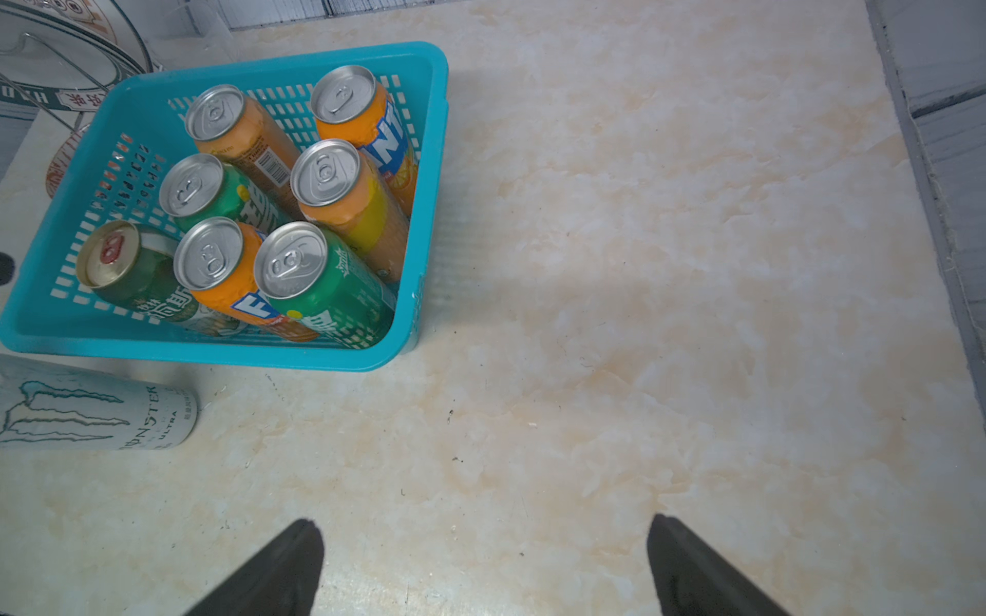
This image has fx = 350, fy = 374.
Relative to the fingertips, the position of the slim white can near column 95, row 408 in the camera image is higher.
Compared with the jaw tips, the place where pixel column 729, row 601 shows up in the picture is lower.
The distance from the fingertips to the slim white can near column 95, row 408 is 13.5 in.
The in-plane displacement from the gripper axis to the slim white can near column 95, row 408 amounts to 11.8 in to the left and 3.2 in down.
